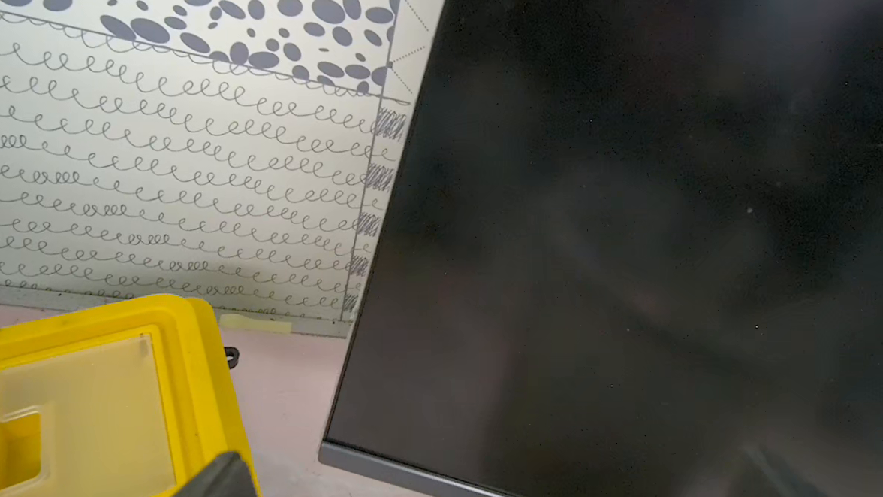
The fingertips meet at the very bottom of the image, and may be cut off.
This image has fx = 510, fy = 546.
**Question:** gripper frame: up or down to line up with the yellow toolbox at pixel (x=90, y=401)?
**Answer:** Down.

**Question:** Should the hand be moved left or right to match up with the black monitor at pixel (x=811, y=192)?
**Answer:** Right.

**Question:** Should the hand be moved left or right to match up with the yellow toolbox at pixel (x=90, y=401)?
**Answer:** Left.

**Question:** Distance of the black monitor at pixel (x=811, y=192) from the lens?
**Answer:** About 17.7 centimetres.

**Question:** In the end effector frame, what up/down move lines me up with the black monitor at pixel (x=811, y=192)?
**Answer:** 0.8 centimetres up.

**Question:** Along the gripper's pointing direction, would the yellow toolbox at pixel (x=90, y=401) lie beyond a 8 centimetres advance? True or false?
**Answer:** True.

